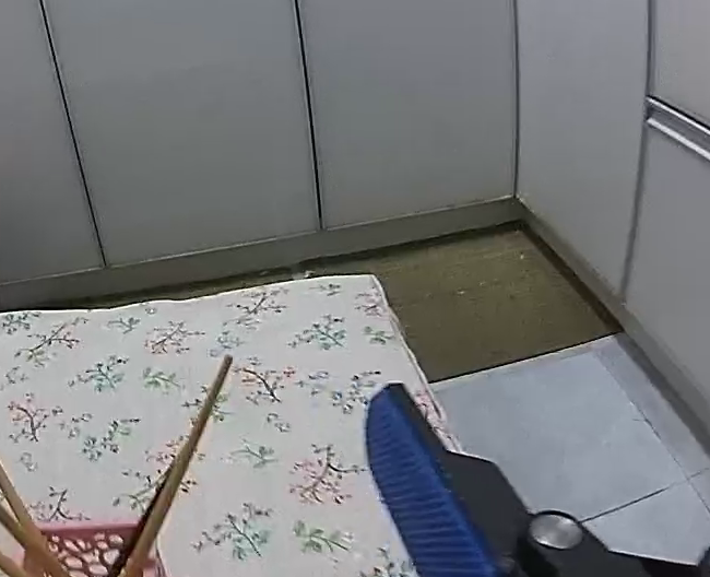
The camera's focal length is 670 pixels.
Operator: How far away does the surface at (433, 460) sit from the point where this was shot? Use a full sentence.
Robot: Seen from the camera, the surface at (433, 460) lies at a depth of 0.102 m.
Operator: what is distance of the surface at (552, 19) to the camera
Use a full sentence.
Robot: Looking through the camera, the surface at (552, 19) is about 1.000 m away.
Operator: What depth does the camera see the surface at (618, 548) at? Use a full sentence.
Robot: The estimated depth of the surface at (618, 548) from the camera is 0.743 m.
